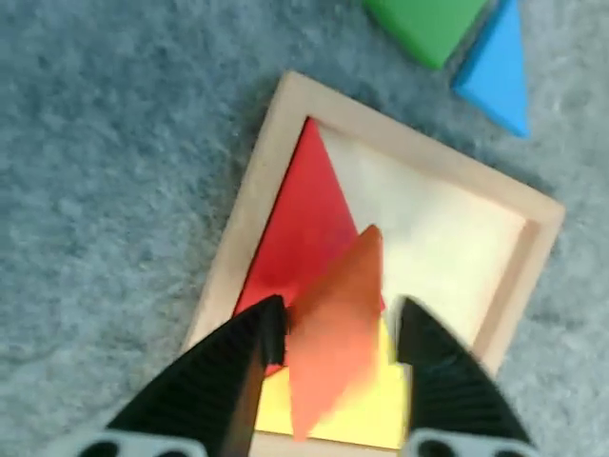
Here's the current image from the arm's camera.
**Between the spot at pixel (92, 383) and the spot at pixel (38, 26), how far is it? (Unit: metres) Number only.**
0.101

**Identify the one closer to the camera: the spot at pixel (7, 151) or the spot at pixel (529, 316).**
spot at pixel (7, 151)

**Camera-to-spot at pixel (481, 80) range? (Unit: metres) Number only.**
0.148

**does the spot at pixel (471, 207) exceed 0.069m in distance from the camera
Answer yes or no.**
Yes.

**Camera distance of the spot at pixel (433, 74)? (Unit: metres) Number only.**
0.151

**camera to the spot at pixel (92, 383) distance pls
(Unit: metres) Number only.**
0.131

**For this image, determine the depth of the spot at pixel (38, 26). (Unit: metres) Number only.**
0.108

